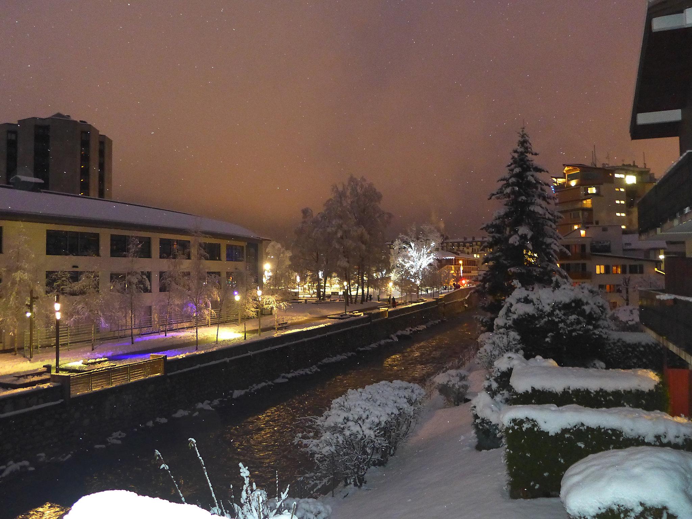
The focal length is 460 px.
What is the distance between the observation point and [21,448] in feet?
49.3

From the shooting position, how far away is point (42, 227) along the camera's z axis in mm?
28109

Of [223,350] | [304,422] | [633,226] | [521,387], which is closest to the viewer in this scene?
[521,387]

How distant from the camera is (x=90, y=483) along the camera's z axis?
47.4 ft

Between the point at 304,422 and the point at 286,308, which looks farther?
the point at 286,308

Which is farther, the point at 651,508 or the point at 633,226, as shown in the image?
the point at 633,226

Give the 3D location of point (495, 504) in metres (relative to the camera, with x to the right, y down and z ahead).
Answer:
(2.29, 3.73, 6.98)

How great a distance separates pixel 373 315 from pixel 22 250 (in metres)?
27.7

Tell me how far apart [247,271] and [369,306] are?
16.5 m

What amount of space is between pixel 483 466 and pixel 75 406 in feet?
48.6

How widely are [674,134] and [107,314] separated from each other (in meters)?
29.9

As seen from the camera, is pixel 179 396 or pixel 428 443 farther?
pixel 179 396

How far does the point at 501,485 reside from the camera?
25.7 feet

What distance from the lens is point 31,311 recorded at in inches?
929

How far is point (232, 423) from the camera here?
20.1 metres

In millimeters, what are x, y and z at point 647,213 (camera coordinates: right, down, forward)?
(8513, -1301, 12906)

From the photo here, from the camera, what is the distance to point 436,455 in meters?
11.9

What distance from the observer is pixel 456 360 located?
30.9 m

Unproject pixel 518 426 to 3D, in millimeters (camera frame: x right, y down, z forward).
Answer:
(2563, 2488, 6801)

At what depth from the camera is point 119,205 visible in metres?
36.5

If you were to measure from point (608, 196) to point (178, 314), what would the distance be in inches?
2328

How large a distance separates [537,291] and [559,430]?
11484 millimetres

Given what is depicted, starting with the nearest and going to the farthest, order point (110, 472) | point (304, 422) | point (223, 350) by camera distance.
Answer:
1. point (110, 472)
2. point (304, 422)
3. point (223, 350)
